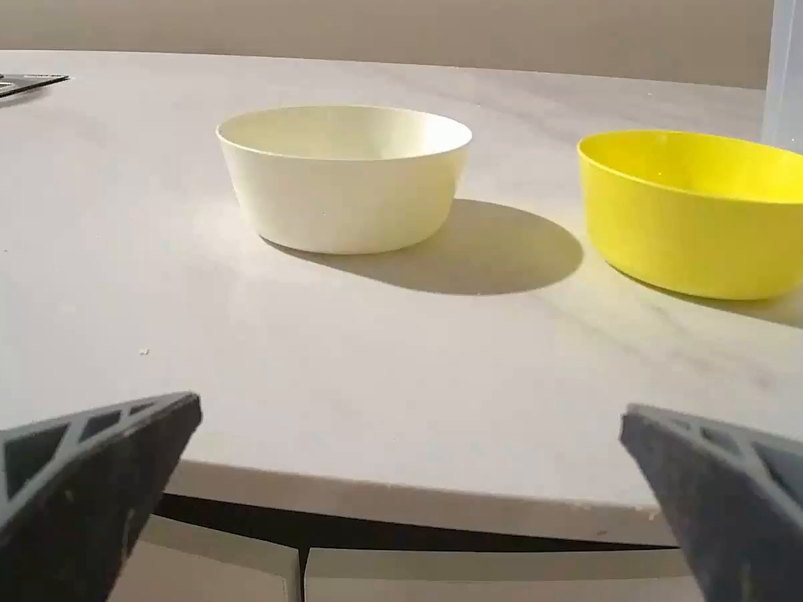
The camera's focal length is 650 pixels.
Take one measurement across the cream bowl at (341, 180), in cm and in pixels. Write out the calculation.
True size ≈ 9.8 cm
Edges: (231, 179), (457, 179)
Size in pixels = 457 − 231 = 226 px
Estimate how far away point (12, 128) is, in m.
0.485
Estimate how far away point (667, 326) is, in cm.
23.4
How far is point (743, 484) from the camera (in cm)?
7.7
